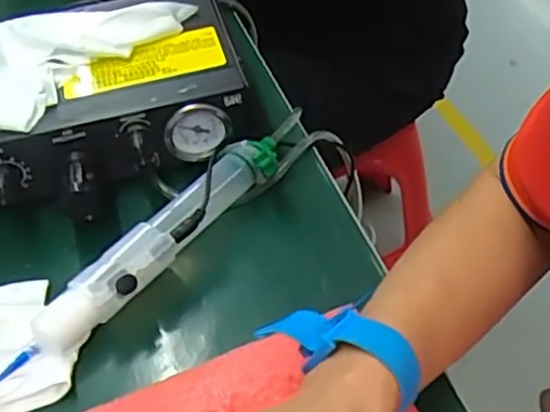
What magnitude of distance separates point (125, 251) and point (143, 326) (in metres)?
0.056

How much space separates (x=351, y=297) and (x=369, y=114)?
549 mm

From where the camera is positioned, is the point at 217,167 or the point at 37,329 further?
the point at 217,167

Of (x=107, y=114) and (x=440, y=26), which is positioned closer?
(x=107, y=114)

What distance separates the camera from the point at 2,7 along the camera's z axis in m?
0.746

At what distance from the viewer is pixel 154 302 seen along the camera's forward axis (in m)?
0.419

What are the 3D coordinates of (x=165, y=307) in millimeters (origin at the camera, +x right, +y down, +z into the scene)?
(-65, 60, 422)

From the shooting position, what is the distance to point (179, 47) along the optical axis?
478mm

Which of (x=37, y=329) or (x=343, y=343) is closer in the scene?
(x=343, y=343)

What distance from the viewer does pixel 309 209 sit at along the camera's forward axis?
44.8 centimetres

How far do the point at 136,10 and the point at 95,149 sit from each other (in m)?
0.111

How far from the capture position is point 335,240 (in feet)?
1.386

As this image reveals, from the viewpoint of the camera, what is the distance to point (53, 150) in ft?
1.442

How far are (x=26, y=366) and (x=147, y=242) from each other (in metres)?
0.087

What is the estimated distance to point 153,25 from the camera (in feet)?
1.583

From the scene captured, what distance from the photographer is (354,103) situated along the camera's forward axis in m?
0.871

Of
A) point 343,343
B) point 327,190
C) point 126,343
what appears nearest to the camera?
point 343,343

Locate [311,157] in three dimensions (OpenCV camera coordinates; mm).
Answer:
(25, -34, 476)

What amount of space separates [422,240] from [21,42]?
0.304 meters

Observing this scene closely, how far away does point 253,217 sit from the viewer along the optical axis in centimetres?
44.7

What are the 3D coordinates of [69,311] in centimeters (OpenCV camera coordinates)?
(-10.7, 5.5, 37.4)

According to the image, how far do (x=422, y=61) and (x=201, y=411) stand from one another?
0.669m

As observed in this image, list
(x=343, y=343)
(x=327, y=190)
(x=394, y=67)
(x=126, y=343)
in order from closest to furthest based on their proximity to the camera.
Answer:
(x=343, y=343) → (x=126, y=343) → (x=327, y=190) → (x=394, y=67)
